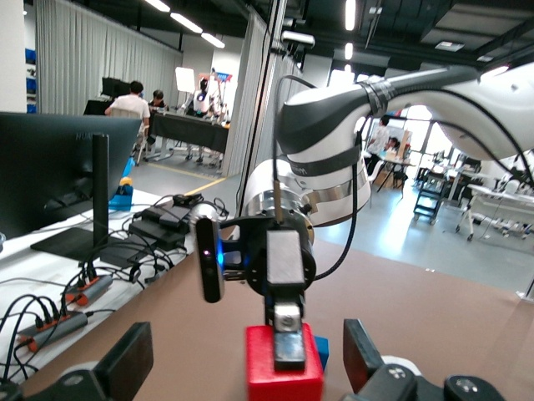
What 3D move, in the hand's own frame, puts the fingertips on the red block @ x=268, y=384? 0.9cm right, 5.5cm down, 3.4cm forward.
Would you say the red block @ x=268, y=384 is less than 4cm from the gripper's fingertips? No.
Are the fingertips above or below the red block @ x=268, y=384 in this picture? Above.
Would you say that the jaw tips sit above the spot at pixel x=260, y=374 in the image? Yes.
